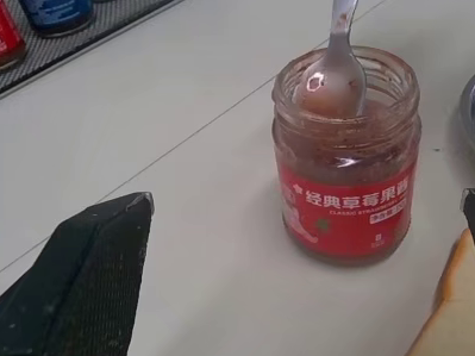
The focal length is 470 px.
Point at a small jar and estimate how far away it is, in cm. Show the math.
Location: (345, 168)
Edge pixels: (276, 156), (417, 156)
Size in the image = 417 − 276 = 141 px
Physical size ≈ 5.3 cm
Depth = focal length × physical size ÷ size in the image = 470 × 5.3 ÷ 141 = 17.7 cm
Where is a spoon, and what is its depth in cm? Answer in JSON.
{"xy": [330, 91], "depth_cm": 17.3}
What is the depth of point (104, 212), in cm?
8.2
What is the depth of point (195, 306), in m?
0.200
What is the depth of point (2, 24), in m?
0.363
